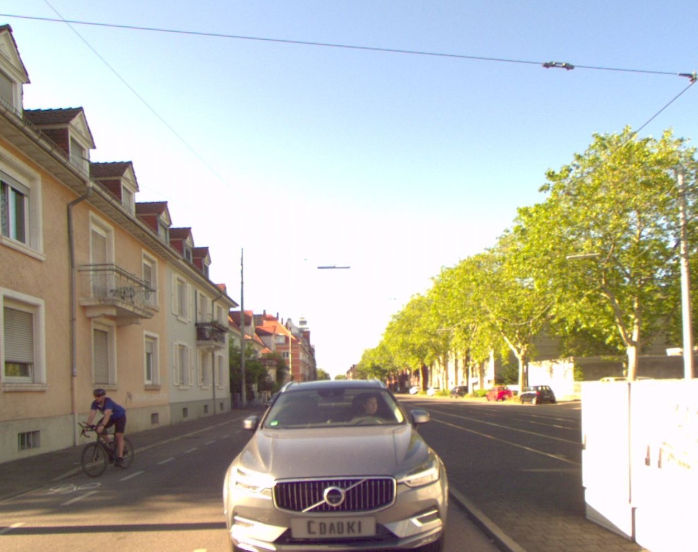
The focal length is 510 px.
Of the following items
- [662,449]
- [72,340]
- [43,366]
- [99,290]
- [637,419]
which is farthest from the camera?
[99,290]

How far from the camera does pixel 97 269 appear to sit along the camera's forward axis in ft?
47.5

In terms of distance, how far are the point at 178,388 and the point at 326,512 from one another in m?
21.0

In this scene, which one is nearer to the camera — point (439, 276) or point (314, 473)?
point (314, 473)

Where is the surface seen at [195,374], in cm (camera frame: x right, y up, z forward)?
(-795, -504, 2535)

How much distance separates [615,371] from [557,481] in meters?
41.4

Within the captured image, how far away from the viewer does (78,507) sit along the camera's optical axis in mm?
7017

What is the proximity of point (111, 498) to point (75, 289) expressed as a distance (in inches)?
323

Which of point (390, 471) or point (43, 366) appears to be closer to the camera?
point (390, 471)

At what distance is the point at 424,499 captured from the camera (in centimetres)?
385

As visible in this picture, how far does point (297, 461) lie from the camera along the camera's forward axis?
415cm

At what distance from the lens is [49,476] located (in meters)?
9.27

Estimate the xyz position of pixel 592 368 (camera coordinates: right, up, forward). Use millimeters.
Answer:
(20744, -8051, 43714)

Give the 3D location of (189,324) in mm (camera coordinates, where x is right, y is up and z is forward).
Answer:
(-7963, -2446, 24956)

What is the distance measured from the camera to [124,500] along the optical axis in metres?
7.37

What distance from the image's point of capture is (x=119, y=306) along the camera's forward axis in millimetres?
14705

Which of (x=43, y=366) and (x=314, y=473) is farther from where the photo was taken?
(x=43, y=366)

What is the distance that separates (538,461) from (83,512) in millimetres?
8090

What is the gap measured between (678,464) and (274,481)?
3026mm

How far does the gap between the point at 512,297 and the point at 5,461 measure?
3795 centimetres

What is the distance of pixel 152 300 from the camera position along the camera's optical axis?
20869 mm

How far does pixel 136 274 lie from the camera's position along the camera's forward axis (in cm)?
1892

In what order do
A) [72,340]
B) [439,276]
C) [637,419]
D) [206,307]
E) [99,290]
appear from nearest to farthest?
[637,419], [72,340], [99,290], [206,307], [439,276]
